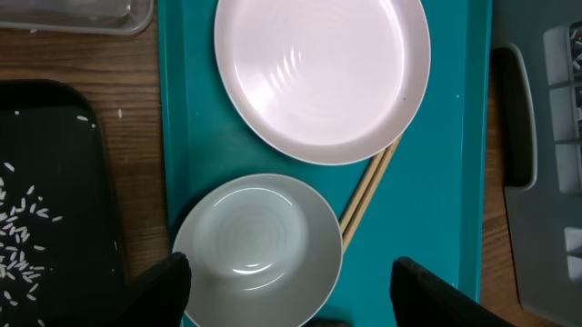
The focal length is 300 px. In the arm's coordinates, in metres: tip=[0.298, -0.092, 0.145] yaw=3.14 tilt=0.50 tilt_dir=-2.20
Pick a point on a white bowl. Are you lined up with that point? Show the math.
White bowl: pixel (259, 236)
Going straight down, the gripper lands at: (234, 196)
Offset right in the picture ≈ 0.021 m
Offset up in the picture ≈ -0.035 m
Picture right, in the arm's axes = (cos(yaw), sin(yaw)) = (cos(3.14), sin(3.14)) = (-1.000, 0.002)
Picture up, in the arm's axes = (-sin(yaw), cos(yaw)) = (-0.002, -1.000)
Move = offset right × picture right + offset up × picture up = 0.021 × (-1.000, 0.002) + (-0.035) × (-0.002, -1.000) = (-0.021, 0.035) m
Goal = tip + move = (0.298, -0.092) + (-0.021, 0.035) = (0.277, -0.057) m
Distance to move = √((-0.021)² + 0.035²) = 0.041 m
Lined up (within 0.02 m)? 0.041 ≥ 0.02, so no
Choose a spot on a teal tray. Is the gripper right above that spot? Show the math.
Teal tray: pixel (421, 222)
Going straight down, the gripper lands at: (234, 196)
Offset right in the picture ≈ 0.189 m
Offset up in the picture ≈ -0.037 m
Picture right, in the arm's axes = (cos(yaw), sin(yaw)) = (cos(3.14), sin(3.14)) = (-1.000, 0.002)
Picture up, in the arm's axes = (-sin(yaw), cos(yaw)) = (-0.002, -1.000)
Move = offset right × picture right + offset up × picture up = 0.189 × (-1.000, 0.002) + (-0.037) × (-0.002, -1.000) = (-0.189, 0.037) m
Goal = tip + move = (0.298, -0.092) + (-0.189, 0.037) = (0.109, -0.055) m
Distance to move = √((-0.189)² + 0.037²) = 0.193 m
Lined up (within 0.02 m)? 0.193 ≥ 0.02, so no
